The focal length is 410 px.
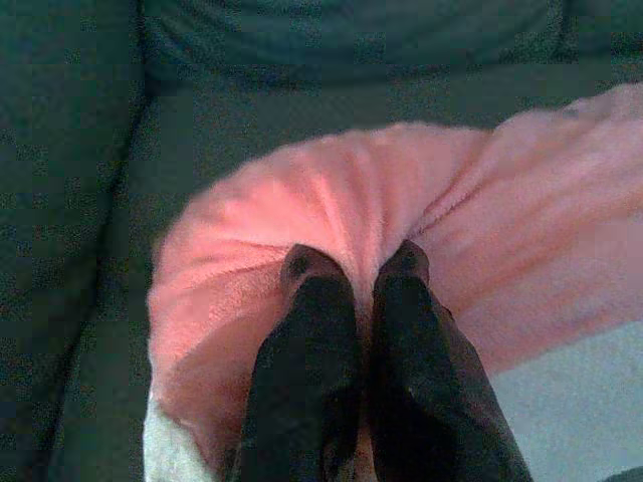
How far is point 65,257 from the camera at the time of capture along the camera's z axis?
0.721 feet

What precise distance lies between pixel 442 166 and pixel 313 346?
0.074 metres

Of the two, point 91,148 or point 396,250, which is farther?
point 91,148

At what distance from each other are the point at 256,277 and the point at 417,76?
1.259 feet

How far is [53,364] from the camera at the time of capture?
20.7cm

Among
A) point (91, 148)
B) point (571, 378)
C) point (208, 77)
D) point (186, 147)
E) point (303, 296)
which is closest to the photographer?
point (303, 296)

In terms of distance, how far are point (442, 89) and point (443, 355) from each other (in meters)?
0.398

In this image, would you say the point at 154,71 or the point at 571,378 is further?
the point at 154,71

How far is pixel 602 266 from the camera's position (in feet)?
0.320

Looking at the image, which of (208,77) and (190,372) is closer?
(190,372)

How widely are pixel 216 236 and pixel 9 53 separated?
0.222m

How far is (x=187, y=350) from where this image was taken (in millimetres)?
90

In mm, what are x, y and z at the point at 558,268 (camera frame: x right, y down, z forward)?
(58, 7, 100)

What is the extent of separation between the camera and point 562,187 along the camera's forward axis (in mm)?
115

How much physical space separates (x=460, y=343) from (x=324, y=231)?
4.2 cm

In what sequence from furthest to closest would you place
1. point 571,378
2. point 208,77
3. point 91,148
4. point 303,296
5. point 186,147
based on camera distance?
point 208,77
point 186,147
point 91,148
point 571,378
point 303,296

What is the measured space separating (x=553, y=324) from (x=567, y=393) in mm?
17

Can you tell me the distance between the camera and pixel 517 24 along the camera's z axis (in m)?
0.433

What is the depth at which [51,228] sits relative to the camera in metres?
0.213

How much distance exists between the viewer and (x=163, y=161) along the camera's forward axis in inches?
12.75

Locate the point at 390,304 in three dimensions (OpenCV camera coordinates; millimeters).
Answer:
(11, 11, 70)

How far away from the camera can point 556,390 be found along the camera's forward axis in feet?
0.307

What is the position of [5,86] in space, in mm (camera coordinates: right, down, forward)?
(-175, -84, 220)
